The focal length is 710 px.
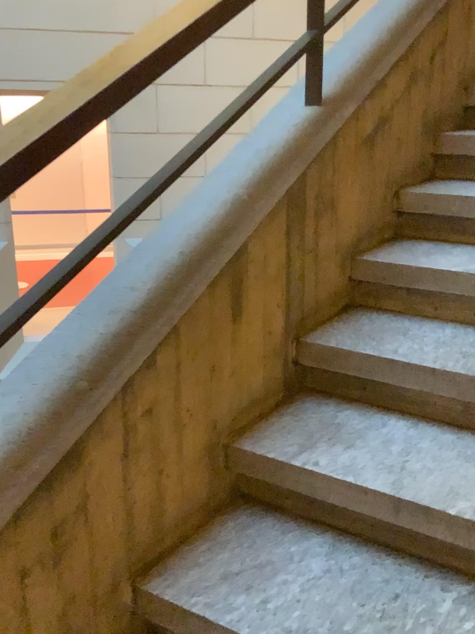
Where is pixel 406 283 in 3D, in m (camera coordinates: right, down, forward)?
(0.47, -0.09, 1.94)

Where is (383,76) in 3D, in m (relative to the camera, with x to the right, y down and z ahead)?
(0.43, -0.70, 2.05)

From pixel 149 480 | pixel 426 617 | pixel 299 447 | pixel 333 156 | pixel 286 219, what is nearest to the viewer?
pixel 426 617

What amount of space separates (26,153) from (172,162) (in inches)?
17.2

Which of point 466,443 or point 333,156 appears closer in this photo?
point 466,443

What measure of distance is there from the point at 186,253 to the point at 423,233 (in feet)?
3.14

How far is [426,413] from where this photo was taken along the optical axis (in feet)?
5.47

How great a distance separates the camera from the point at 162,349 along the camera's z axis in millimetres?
1351

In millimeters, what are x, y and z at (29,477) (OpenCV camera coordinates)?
(-331, 255, 1135)

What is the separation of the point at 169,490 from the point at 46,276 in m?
0.50

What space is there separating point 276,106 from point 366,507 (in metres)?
1.11

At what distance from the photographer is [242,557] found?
1416 mm

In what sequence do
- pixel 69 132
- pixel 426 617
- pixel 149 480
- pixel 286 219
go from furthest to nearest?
pixel 286 219 > pixel 149 480 > pixel 426 617 > pixel 69 132

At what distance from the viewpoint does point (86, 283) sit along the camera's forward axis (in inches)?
54.6

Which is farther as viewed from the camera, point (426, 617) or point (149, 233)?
point (149, 233)

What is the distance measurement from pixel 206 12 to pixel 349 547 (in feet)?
3.71

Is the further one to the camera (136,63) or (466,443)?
(466,443)

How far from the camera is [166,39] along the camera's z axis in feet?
4.40

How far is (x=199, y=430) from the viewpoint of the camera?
4.92 ft

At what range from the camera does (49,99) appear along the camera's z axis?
120 centimetres

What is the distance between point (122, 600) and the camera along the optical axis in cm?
135

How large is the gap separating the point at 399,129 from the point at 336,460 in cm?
116

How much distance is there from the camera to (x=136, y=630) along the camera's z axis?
140cm
